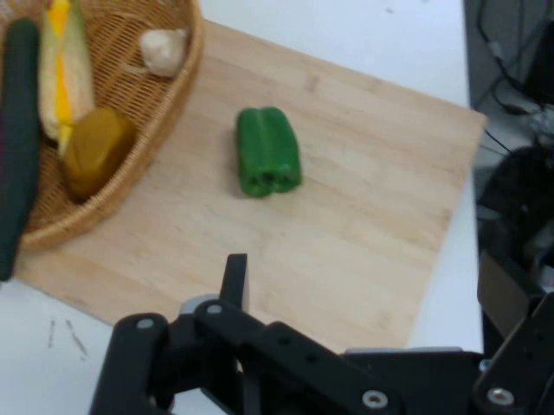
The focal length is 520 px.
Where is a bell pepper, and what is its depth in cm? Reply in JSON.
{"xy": [270, 169], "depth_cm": 48.7}
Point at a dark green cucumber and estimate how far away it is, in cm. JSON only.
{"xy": [20, 103], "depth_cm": 53.4}
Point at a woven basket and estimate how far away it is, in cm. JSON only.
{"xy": [151, 99], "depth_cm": 58.5}
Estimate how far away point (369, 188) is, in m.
0.542
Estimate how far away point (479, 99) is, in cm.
121.1
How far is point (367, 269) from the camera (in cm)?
51.1
